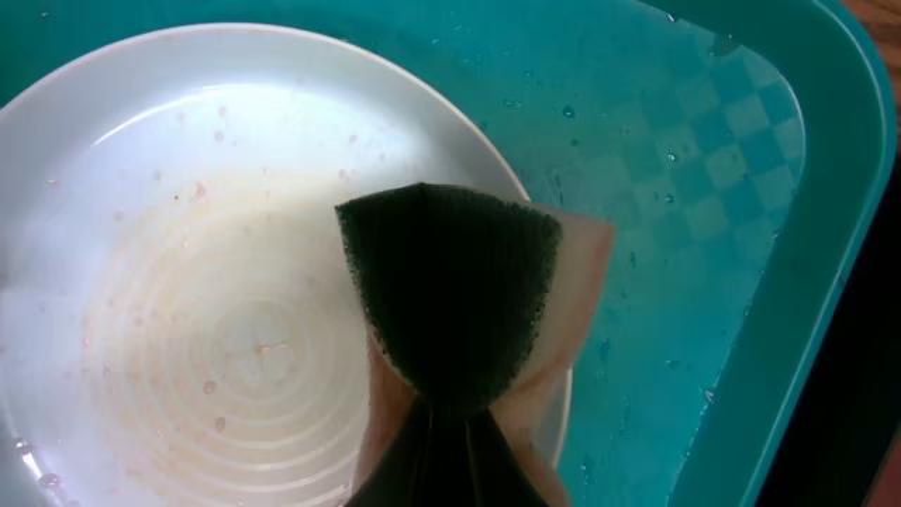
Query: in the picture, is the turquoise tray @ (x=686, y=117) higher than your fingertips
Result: Yes.
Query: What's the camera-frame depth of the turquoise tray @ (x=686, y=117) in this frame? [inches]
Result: 5.8 in.
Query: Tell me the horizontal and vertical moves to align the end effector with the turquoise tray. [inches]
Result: Right by 3.1 in and up by 1.9 in.
